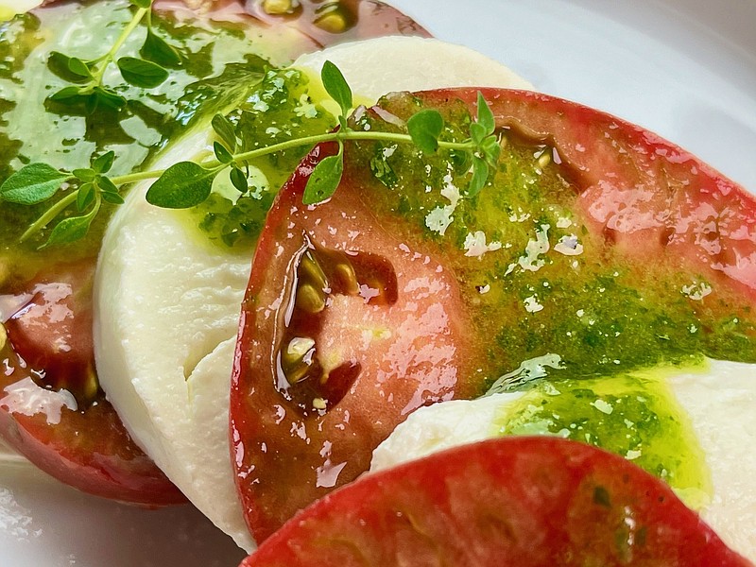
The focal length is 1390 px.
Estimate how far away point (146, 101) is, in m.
0.200
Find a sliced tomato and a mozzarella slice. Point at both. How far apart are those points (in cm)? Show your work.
Sliced tomato: pixel (334, 351), depth: about 16.4 cm
Mozzarella slice: pixel (208, 286), depth: about 17.5 cm
Gap in the image plane: about 1.8 cm
Depth gap = 17.5 - 16.4 = 1.1 cm
Straight-line distance = sqrt(gap in the image plane^2 + depth gap^2) = sqrt(1.8^2 + 1.1^2) = 2.1 cm
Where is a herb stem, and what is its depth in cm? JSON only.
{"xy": [288, 146], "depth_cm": 17.1}
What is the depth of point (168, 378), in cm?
17.1
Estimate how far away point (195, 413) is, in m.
0.170
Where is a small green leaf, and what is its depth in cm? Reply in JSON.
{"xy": [181, 186], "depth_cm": 16.7}
